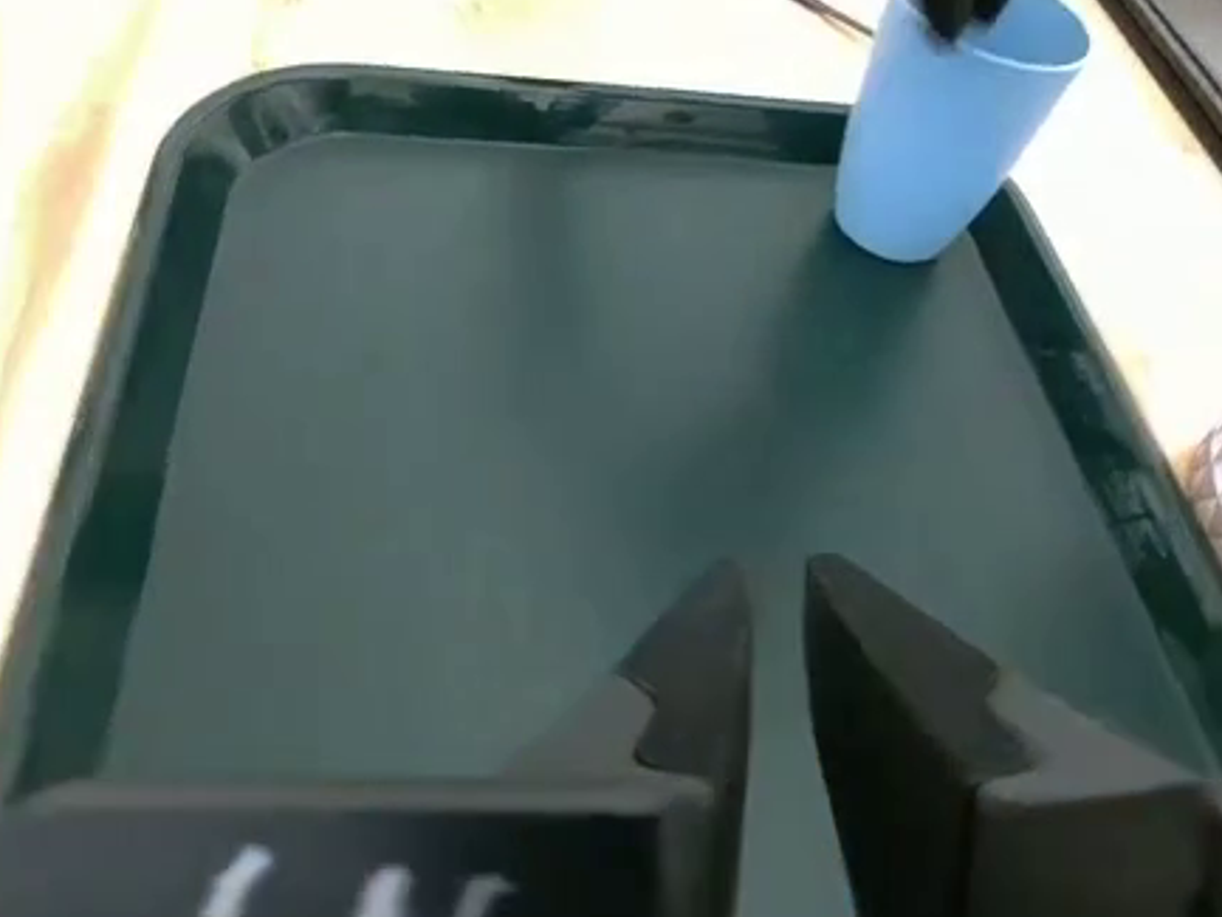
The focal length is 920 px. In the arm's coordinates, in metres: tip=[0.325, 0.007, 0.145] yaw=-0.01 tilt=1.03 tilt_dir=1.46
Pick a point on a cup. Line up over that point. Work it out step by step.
Cup: pixel (958, 100)
Spot straight below the gripper: (632, 874)
Error right in the image ~ 0.097 m
Error up in the image ~ 0.235 m
Image right, in the arm's axes = (cos(yaw), sin(yaw)) = (cos(-0.01), sin(-0.01)) = (1.000, -0.010)
Image up, in the arm's axes = (-sin(yaw), cos(yaw)) = (0.010, 1.000)
Move = error right * image right + error up * image up = 0.097 * (1.000, -0.010) + 0.235 * (0.010, 1.000) = (0.099, 0.234) m
Goal = tip + move = (0.325, 0.007) + (0.099, 0.234) = (0.424, 0.241) m
Length of the move = sqrt(0.099**2 + 0.234**2) = 0.254 m
Already lined up (within 0.02 m)? 0.254 >= 0.02, so no
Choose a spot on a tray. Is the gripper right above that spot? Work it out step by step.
Tray: pixel (520, 368)
Spot straight below the gripper: (632, 874)
Error right in the image ~ -0.045 m
Error up in the image ~ 0.158 m
Image right, in the arm's axes = (cos(yaw), sin(yaw)) = (cos(-0.01), sin(-0.01)) = (1.000, -0.010)
Image up, in the arm's axes = (-sin(yaw), cos(yaw)) = (0.010, 1.000)
Move = error right * image right + error up * image up = -0.045 * (1.000, -0.010) + 0.158 * (0.010, 1.000) = (-0.043, 0.158) m
Goal = tip + move = (0.325, 0.007) + (-0.043, 0.158) = (0.282, 0.165) m
Length of the move = sqrt((-0.043)**2 + 0.158**2) = 0.164 m
Lined up (within 0.02 m)? 0.164 >= 0.02, so no
